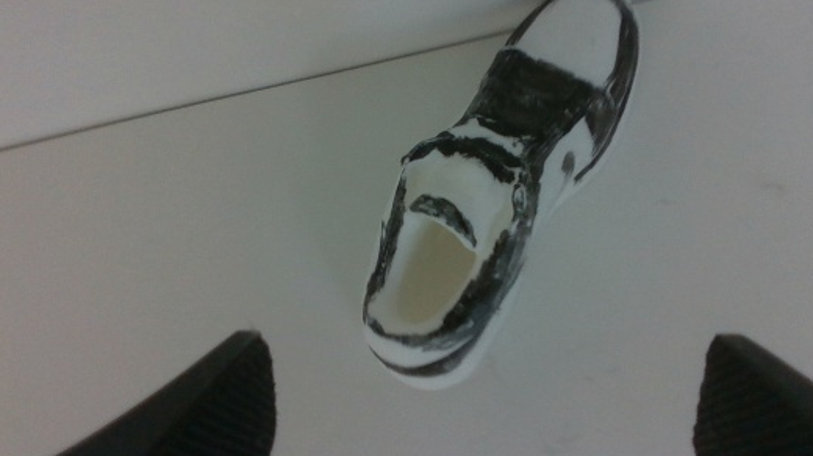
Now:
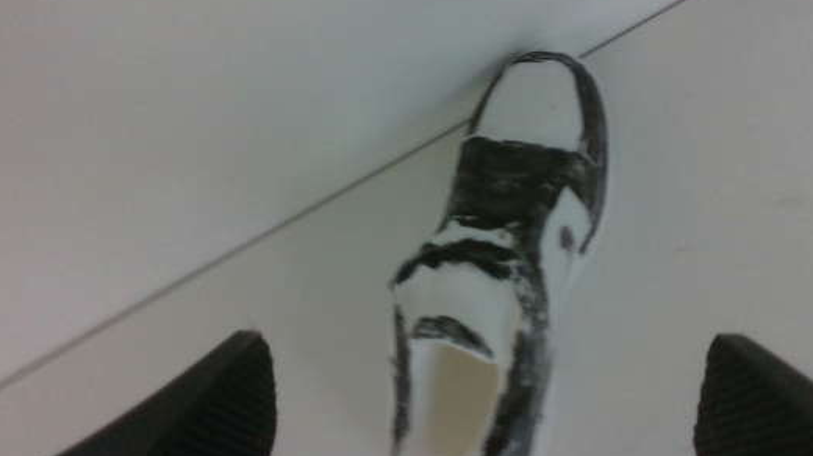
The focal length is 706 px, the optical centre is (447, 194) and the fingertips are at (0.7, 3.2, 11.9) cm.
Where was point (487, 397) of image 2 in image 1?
[459, 278]
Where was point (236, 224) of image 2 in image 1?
[266, 65]
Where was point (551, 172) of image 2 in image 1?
[573, 100]
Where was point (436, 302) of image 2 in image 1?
[440, 185]
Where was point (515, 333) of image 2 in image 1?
[501, 231]
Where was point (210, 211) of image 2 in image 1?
[245, 46]
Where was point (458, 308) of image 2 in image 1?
[458, 195]
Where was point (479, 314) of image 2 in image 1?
[475, 206]
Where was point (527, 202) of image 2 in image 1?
[545, 121]
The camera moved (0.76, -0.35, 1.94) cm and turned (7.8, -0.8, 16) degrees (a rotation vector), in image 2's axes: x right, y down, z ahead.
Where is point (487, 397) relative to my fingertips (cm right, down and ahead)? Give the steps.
In image 1: (459, 278)
Lens distortion: small
Without the rotation = (459, 278) rotated by (-7.8, 0.8, -16) degrees = (506, 368)
Shift in y = 368 - 397 = -29 px
Pixels from centre = 368 - 194 = 174 px
Depth = (focal length * move down - pixels from centre * move ahead) / shift = (706 * (-0.35) - 174 * 1.94) / (-29) = (-247.1 - 337.56) / (-29) = -584.66 / (-29) = 20.2 cm
Right of the camera = (x - centre x) * depth / focal length = (487 - 447) * 20.2 / 706 = 1.1 cm
Down from the camera = (y - centre y) * depth / focal length = (397 - 194) * 20.2 / 706 = 5.8 cm
Offset = (right, down, depth) - fingertips = (1.1, 5.8, 20.2) - (0.7, 3.2, 11.9) = (0.4, 2.6, 8.3) cm
Between the fingers? no
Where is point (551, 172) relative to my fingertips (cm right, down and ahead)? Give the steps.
In image 1: (573, 100)
Lens distortion: small
Without the rotation = (573, 100) rotated by (-7.8, 0.8, -16) degrees = (564, 163)
Shift in x = 564 - 551 = 13 px
Pixels from centre = 564 - 447 = 117 px
Depth = (focal length * move right - pixels from centre * move ahead) / shift = (706 * 0.76 - 117 * 1.94) / 13 = (536.56 - 226.98) / 13 = 309.58 / 13 = 23.8 cm
Right of the camera = (x - centre x) * depth / focal length = (551 - 447) * 23.8 / 706 = 3.5 cm
Down from the camera = (y - centre y) * depth / focal length = (172 - 194) * 23.8 / 706 = -0.7 cm
Offset = (right, down, depth) - fingertips = (3.5, -0.7, 23.8) - (0.7, 3.2, 11.9) = (2.8, -3.9, 11.9) cm
Between the fingers? no
